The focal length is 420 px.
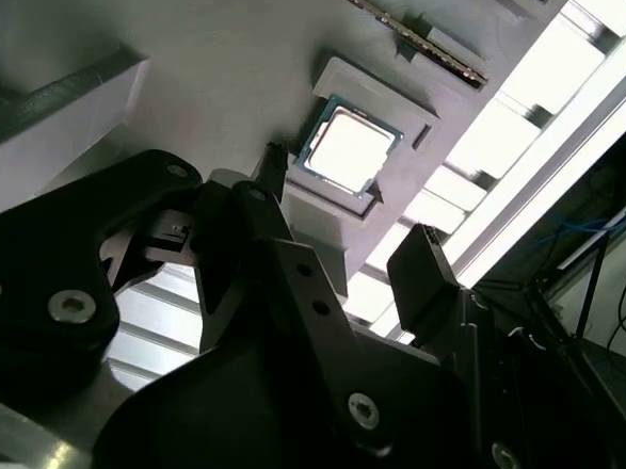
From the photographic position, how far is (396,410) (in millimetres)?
68

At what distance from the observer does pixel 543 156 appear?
216 millimetres

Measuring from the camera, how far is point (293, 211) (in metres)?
0.224

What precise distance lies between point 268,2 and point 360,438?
16.8 centimetres

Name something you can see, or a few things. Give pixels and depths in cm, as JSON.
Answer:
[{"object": "cpu", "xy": [349, 147], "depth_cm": 18.9}]

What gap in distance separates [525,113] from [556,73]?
21 millimetres

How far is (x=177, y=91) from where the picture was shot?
0.623ft

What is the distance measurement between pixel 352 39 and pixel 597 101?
125mm

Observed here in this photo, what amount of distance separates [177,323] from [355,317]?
11.7cm

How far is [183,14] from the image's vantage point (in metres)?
0.173

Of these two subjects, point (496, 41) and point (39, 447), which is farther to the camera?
point (496, 41)

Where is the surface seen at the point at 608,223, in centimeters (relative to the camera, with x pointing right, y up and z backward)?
(68.4, 2.6, -96.3)

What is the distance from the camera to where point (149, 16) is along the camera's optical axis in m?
0.173

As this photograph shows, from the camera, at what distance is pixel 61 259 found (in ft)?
0.229

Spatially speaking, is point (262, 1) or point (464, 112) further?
point (464, 112)

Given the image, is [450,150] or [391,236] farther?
[391,236]

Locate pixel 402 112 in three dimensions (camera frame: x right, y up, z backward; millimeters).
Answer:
(40, 54, -185)

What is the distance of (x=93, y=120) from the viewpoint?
157mm
